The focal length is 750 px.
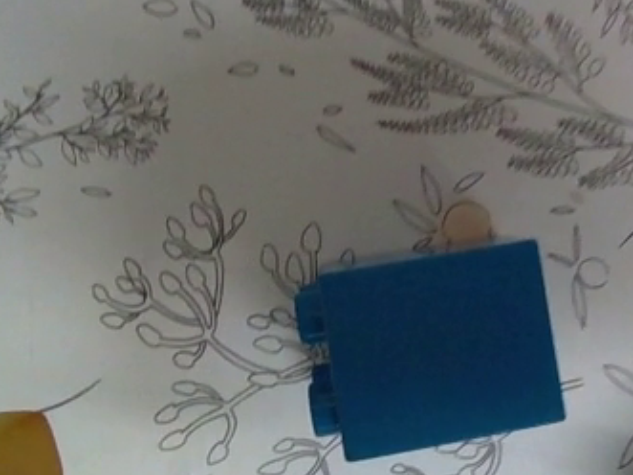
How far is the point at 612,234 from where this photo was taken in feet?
0.51

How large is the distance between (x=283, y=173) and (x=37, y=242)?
0.05m

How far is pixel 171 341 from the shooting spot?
16.0cm

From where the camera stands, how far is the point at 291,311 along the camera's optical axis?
15.9 cm

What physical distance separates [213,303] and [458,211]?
5.4cm

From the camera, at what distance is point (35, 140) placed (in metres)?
0.16

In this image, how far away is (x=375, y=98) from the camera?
0.515ft

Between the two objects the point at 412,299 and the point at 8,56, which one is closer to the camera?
the point at 412,299

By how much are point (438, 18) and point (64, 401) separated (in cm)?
11.1

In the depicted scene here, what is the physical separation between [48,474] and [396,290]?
0.06 meters

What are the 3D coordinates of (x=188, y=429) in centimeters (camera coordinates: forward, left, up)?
(16.0, 2.5, -3.9)

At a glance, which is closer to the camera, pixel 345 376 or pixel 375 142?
pixel 345 376

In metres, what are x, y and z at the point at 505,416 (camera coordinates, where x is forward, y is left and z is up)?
(0.129, -0.033, -0.031)

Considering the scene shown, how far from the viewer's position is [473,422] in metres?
0.13

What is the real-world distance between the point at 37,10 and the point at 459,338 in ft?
0.36

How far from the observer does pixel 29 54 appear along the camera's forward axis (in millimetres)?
159

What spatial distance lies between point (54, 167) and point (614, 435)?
131mm

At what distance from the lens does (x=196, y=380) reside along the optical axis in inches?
6.29

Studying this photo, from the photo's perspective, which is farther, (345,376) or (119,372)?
(119,372)

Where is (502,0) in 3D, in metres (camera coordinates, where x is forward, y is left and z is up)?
(0.156, -0.040, 0.052)

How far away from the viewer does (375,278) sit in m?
0.13
